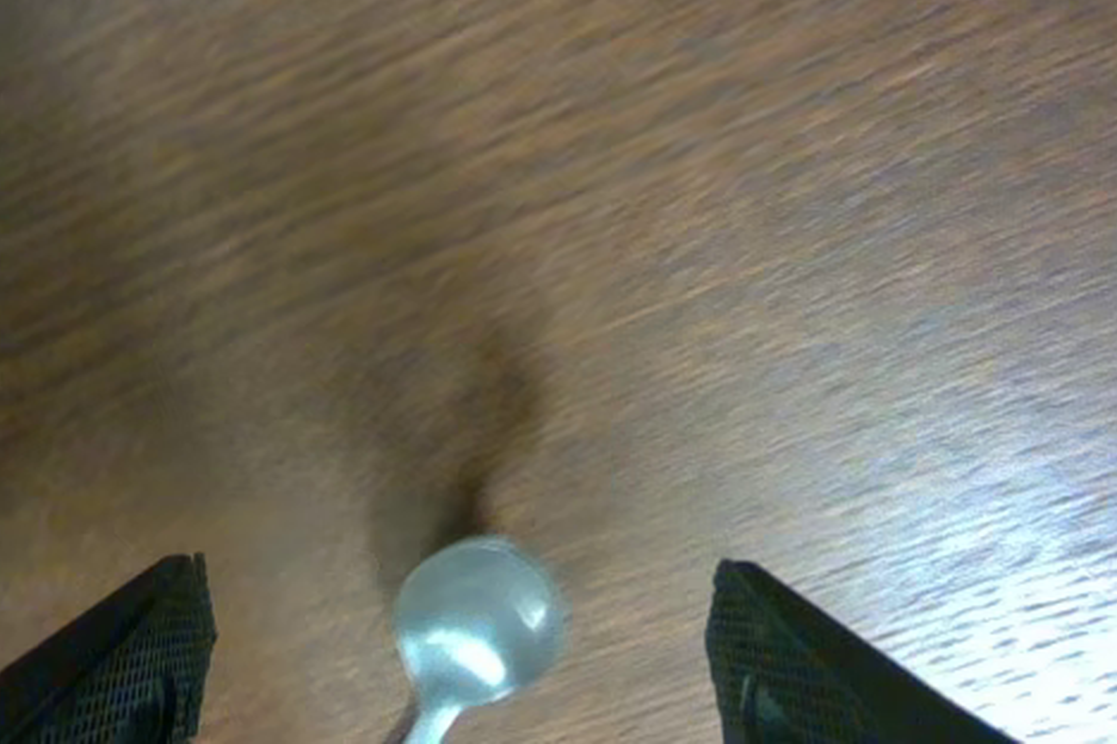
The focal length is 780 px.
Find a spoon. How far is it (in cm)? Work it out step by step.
Pixel: (483, 614)
Edges: (406, 667), (547, 577)
Apparent span = √((547 - 406)² + (667 - 577)²) = 167 px
Physical span ≈ 2.7 cm
Depth = focal length · physical span / apparent span = 780 · 2.7 / 167 = 12.6 cm
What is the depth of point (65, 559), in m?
0.145
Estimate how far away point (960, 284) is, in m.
0.122
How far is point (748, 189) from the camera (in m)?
0.124
